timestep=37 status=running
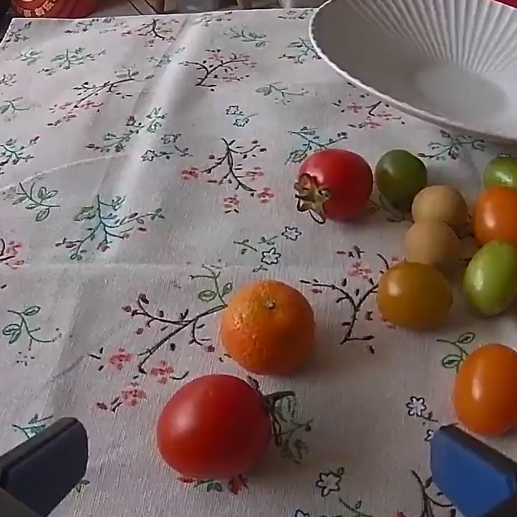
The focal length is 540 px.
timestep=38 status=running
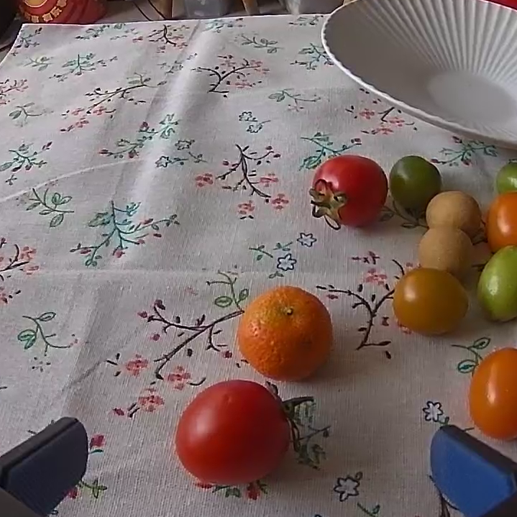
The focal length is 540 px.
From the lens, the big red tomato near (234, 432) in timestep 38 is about 168 millimetres away.
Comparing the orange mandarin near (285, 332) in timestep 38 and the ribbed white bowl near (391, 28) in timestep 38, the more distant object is the ribbed white bowl.
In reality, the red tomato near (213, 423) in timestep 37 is 39 millimetres wide.
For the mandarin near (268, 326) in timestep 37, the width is 36 millimetres.
